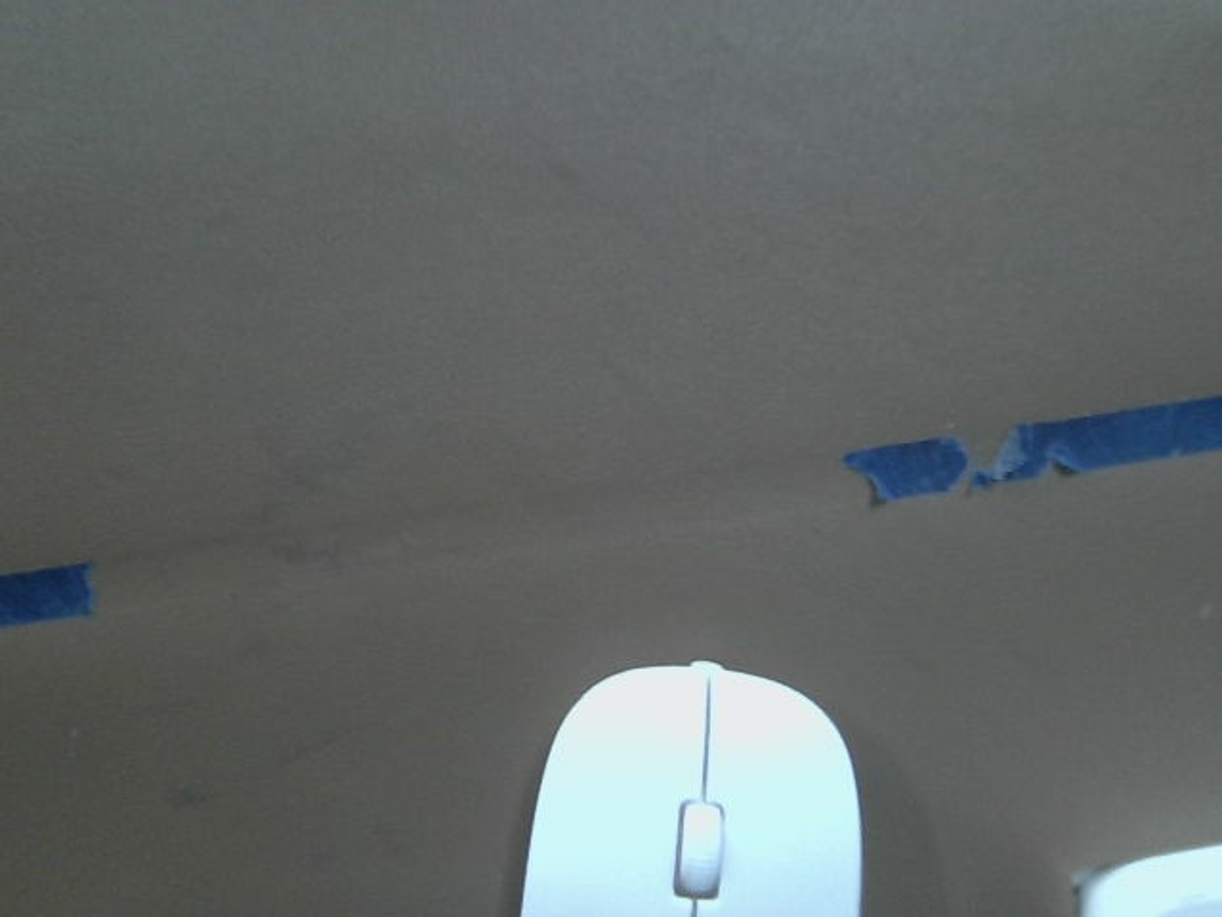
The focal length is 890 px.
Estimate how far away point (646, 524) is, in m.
0.164
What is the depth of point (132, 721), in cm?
17.1
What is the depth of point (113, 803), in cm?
17.2
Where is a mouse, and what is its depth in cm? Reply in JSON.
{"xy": [697, 788], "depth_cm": 15.0}
